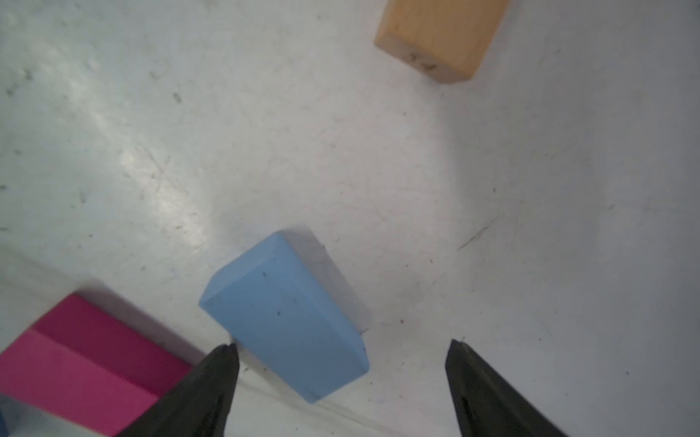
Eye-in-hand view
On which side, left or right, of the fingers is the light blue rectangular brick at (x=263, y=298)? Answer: left
